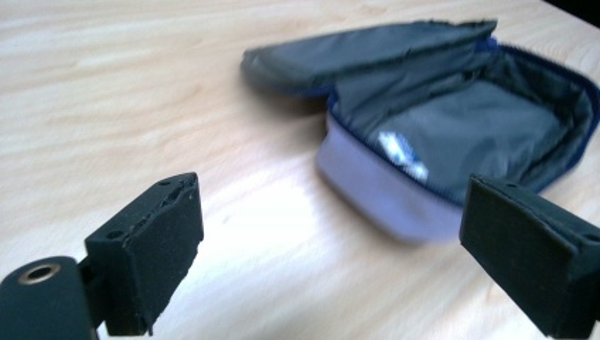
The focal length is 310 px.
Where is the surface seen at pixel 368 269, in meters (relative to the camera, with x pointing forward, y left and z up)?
(0.167, -0.037, -0.054)

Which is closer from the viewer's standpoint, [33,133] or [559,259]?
[559,259]

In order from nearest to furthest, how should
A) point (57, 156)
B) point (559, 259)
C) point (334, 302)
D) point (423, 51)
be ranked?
1. point (559, 259)
2. point (334, 302)
3. point (57, 156)
4. point (423, 51)

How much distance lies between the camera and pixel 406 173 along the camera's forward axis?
0.146m

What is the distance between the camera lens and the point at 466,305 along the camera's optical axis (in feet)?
0.532

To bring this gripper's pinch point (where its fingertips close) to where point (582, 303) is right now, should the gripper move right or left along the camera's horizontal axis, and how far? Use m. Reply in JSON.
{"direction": "right", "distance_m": 0.045}

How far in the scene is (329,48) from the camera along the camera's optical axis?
235 mm

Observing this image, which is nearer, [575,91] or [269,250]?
[269,250]

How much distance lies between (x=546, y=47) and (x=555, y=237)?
16.99 inches

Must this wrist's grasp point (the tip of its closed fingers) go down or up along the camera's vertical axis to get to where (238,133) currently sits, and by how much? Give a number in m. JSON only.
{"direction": "up", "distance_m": 0.033}

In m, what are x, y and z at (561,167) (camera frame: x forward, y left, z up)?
(0.172, -0.148, 0.001)

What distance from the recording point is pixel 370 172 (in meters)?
0.158

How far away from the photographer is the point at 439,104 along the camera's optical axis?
248 millimetres

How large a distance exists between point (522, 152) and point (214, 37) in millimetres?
268

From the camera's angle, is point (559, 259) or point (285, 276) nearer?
point (559, 259)

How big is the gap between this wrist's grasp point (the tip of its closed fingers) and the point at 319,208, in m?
0.074

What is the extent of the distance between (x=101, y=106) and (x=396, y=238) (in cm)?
21.3

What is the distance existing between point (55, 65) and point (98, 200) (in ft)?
0.434

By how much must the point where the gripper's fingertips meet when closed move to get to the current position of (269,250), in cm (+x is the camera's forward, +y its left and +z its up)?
(5.2, 2.6, -3.5)

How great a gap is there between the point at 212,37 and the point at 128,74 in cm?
8.4

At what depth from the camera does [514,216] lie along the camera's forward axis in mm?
73

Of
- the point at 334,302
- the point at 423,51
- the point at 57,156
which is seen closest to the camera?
the point at 334,302

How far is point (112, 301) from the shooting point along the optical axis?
0.215 feet

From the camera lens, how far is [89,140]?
191mm

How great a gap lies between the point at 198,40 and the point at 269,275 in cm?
22.0

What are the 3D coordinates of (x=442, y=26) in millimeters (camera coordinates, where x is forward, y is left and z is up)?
(280, -130, 132)

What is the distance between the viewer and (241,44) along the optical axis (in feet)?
0.915
